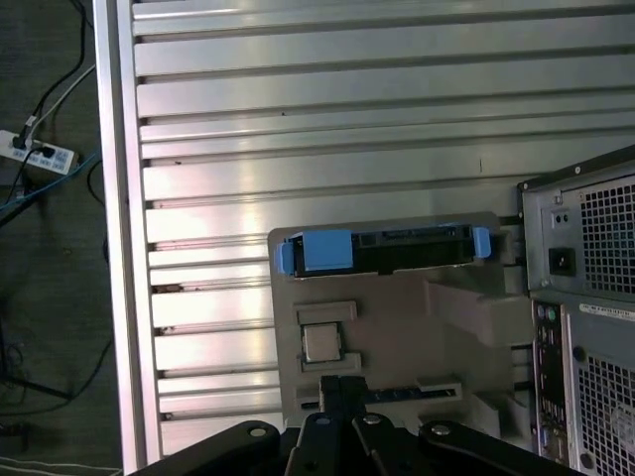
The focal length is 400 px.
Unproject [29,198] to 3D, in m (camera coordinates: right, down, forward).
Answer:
(-0.864, -0.132, 1.176)

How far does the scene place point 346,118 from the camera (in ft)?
1.238

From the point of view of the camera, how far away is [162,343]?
368 millimetres

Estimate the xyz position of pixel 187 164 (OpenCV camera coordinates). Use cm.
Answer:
(-12.3, -7.5, 37.6)

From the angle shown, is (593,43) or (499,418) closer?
(499,418)

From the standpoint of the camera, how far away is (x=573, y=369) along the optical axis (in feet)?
1.009

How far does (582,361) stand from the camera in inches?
11.67

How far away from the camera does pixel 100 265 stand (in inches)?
47.31

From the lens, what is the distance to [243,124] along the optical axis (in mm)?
376

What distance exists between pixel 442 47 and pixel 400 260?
0.269m

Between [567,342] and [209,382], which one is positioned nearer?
[567,342]

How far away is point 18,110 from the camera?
1213 millimetres

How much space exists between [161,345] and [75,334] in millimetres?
1030

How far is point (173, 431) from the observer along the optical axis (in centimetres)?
36.6

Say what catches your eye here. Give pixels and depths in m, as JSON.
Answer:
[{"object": "square silver chip", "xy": [319, 343], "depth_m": 0.353}]

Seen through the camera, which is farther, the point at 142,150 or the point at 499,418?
the point at 142,150

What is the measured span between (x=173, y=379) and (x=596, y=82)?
1.640 feet

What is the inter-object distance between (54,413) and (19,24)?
1.215 meters
